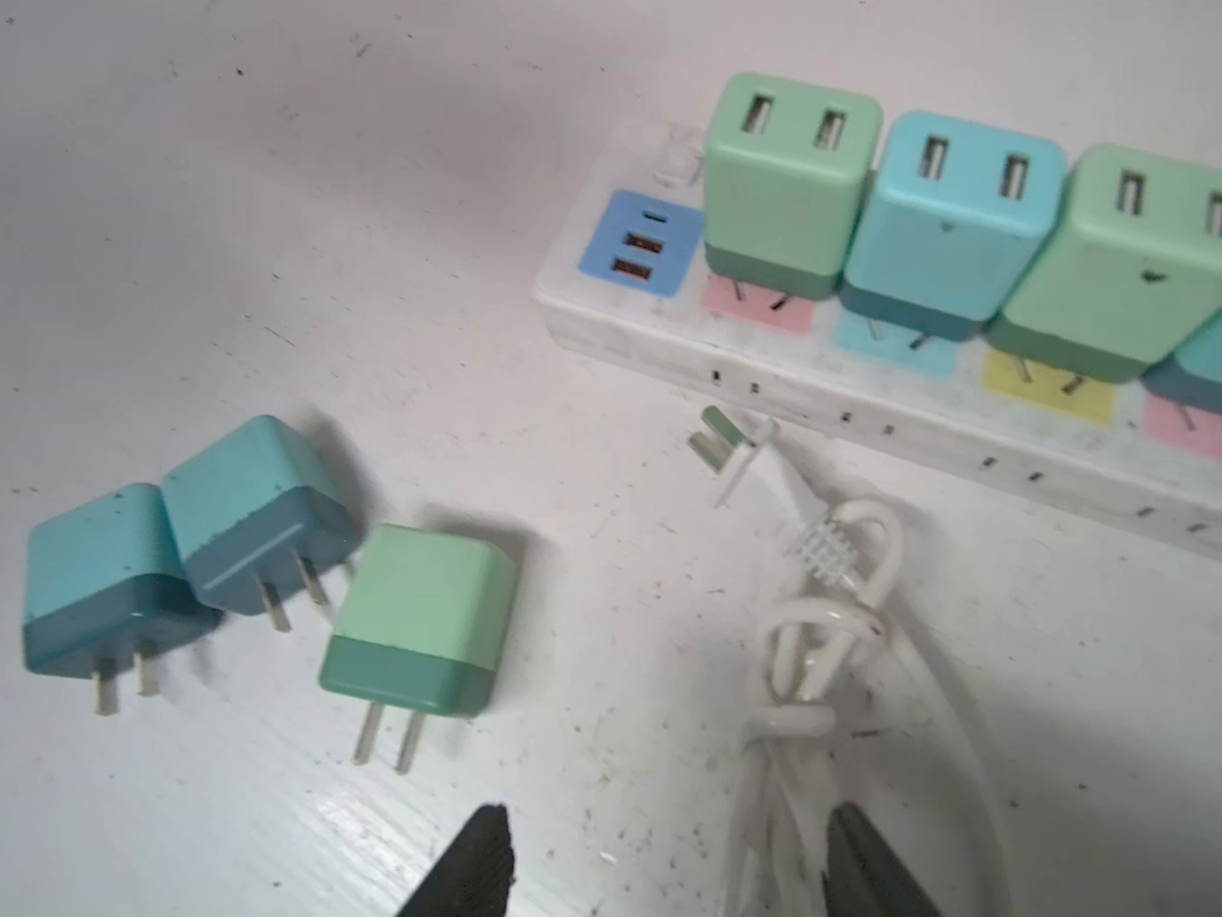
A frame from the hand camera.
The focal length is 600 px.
After a horizontal flip of the picture, which one should I tell a viewer is the leftmost, the green plug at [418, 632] or the blue socket block at [961, 212]?
Answer: The blue socket block.
Suppose the blue socket block at [961, 212] leans over sideways onto the green plug. Which side of the blue socket block at [961, 212] should be propped, left or right, camera's view?
Answer: Left.
In standard image coordinates, where y grows downward, which of the green plug or the blue socket block at [961, 212] has the smaller y value?
Answer: The blue socket block.
